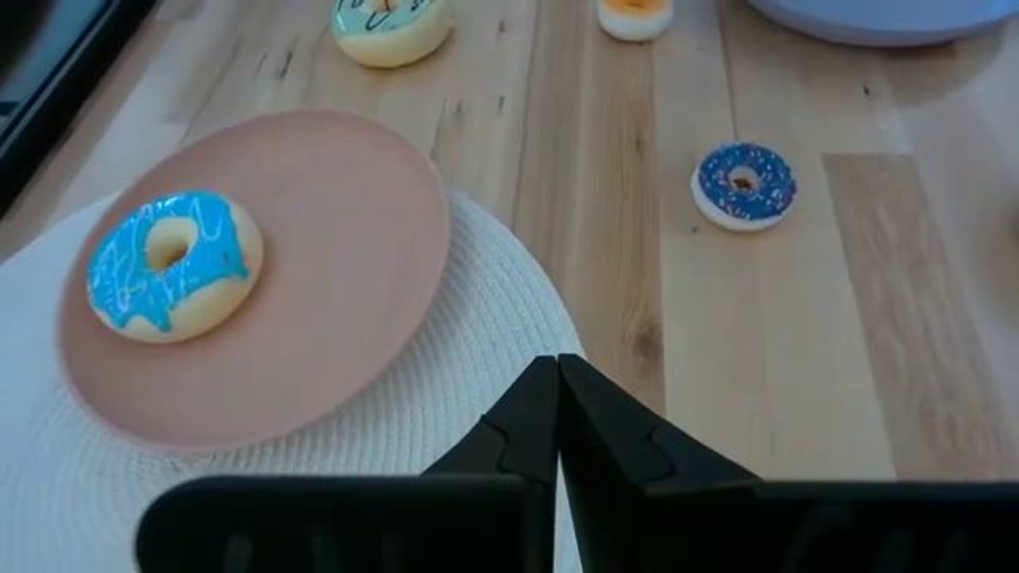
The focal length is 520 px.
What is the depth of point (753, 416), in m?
0.214
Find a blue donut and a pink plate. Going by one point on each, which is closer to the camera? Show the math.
Blue donut: pixel (132, 288), depth ≈ 23.4 cm
Pink plate: pixel (335, 183), depth ≈ 28.9 cm
Comparison: 23.4 < 28.9
Closer to the camera: blue donut
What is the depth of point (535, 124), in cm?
30.9
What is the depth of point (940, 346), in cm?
22.0
